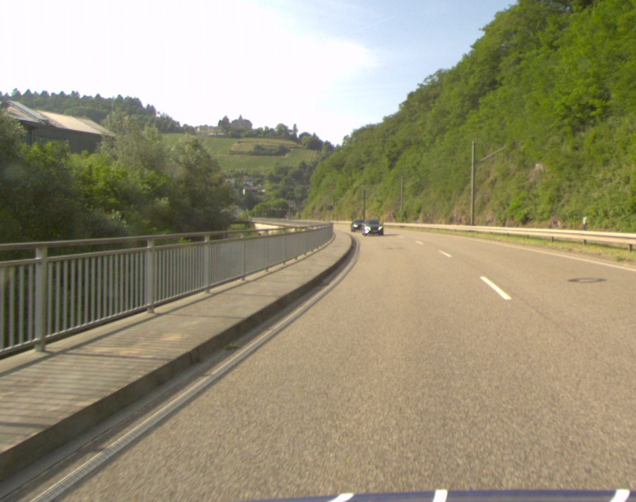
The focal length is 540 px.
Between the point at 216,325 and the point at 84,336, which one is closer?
the point at 84,336

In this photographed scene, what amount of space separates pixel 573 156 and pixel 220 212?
149 ft

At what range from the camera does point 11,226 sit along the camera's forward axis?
29072 millimetres

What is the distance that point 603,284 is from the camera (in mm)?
10616

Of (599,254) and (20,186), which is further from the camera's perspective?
(20,186)

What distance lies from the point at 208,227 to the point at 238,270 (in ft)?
192

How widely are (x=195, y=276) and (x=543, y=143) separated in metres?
45.7

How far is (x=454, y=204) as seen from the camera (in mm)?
75228

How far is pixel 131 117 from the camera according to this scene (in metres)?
67.3

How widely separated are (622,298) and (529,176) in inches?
1864

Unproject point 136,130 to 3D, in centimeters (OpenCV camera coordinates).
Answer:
(-1929, -1376, 6666)

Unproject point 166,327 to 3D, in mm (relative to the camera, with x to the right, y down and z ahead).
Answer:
(-2082, 1121, 8795)

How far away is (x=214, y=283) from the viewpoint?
11.7 metres

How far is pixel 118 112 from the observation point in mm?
67564

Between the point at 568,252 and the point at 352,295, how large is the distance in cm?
1056

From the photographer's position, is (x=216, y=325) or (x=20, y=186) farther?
(x=20, y=186)

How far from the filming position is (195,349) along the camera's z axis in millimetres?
7390

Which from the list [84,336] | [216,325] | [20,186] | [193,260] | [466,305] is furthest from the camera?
[20,186]

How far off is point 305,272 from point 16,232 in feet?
59.6

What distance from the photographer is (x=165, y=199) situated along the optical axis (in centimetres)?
6305

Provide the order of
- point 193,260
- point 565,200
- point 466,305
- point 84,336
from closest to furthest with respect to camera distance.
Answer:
point 84,336 → point 466,305 → point 193,260 → point 565,200

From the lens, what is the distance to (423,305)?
10.4 metres

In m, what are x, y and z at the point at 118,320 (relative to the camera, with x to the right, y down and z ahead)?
(-2.56, 0.93, 8.26)
